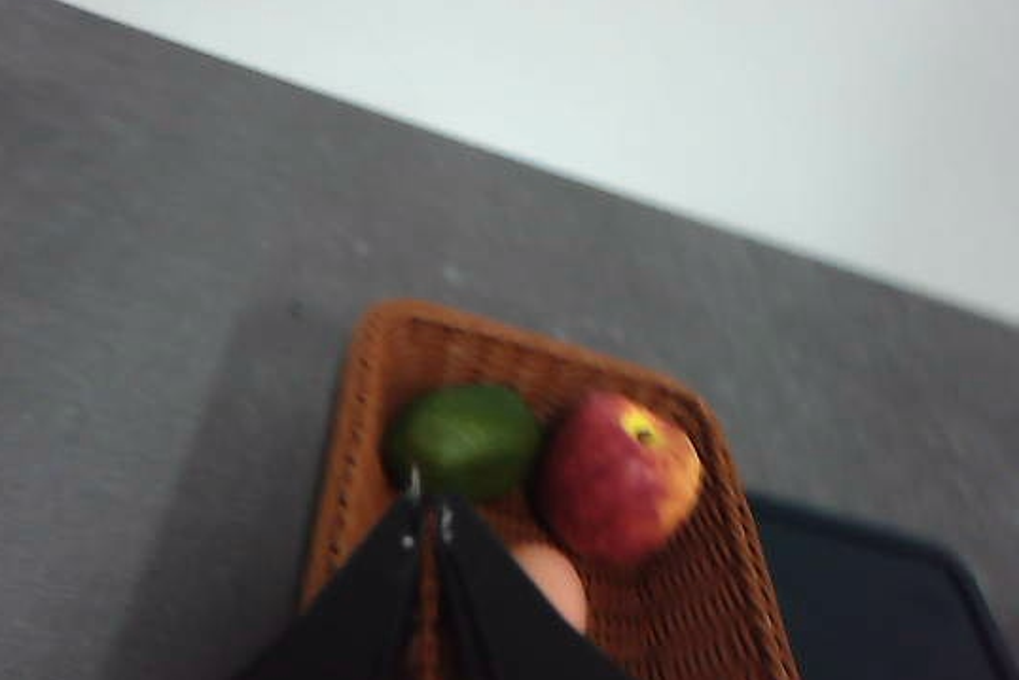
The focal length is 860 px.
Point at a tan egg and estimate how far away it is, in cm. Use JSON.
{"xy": [557, 569], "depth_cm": 35.9}
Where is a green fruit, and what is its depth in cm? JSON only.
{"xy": [470, 436], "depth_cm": 38.1}
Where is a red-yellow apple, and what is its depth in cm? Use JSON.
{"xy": [622, 472], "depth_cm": 37.7}
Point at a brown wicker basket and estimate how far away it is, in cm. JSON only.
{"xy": [692, 624], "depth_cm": 38.1}
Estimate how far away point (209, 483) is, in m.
0.395
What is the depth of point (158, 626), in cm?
33.8
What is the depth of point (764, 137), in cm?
72.0
